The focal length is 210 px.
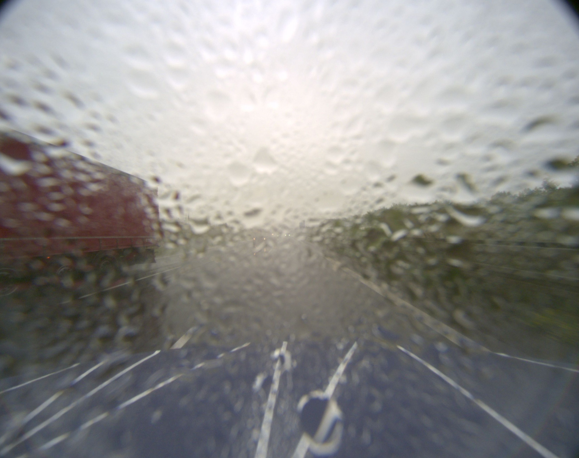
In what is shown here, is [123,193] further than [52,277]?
Yes

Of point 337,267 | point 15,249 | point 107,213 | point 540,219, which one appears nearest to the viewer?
point 15,249

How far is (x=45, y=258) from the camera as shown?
523 centimetres

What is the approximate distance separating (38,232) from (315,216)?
682cm

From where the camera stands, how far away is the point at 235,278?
770cm

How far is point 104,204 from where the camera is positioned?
707 centimetres

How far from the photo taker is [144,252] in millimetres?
9727

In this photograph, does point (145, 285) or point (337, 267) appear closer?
point (145, 285)

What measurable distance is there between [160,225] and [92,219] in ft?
11.7

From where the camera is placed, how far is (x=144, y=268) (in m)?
9.31

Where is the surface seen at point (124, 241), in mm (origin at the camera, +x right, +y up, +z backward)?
(-6144, -475, -7826)

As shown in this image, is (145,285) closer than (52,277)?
No

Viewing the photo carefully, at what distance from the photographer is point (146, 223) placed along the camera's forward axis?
30.0 ft

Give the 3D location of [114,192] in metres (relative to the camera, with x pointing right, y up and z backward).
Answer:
(-6.23, 1.29, -7.49)

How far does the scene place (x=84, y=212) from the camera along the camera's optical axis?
635 cm

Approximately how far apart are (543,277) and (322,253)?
11.0 metres

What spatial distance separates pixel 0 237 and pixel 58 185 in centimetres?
184

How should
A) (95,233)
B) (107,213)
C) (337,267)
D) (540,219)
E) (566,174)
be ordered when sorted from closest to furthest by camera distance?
1. (95,233)
2. (107,213)
3. (337,267)
4. (540,219)
5. (566,174)

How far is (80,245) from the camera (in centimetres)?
615

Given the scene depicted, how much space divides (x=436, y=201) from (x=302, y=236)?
133 feet

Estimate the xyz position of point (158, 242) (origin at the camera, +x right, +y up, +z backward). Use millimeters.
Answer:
(-6152, -656, -9907)

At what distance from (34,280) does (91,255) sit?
1535 mm

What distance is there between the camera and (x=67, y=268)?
5.76m
